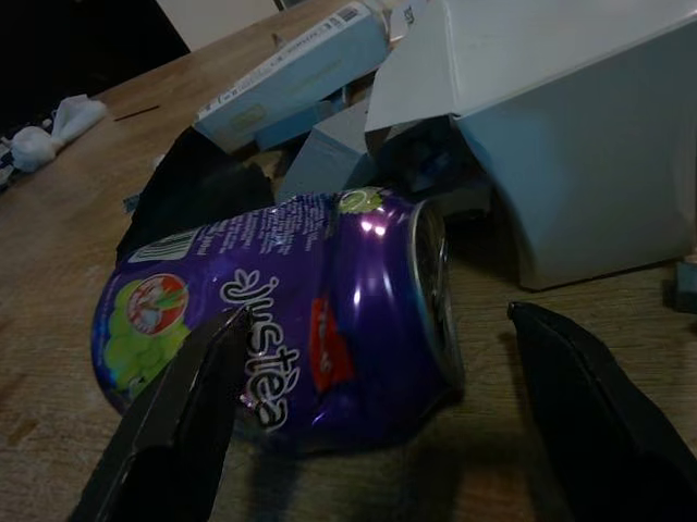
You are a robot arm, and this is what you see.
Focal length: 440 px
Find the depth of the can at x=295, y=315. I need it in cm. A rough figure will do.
11 centimeters
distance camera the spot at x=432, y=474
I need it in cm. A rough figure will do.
11 centimeters
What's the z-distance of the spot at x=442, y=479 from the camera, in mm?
105 millimeters
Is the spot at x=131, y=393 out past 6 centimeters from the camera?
yes
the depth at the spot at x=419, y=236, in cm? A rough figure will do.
11 centimeters
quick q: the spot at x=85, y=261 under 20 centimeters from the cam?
no
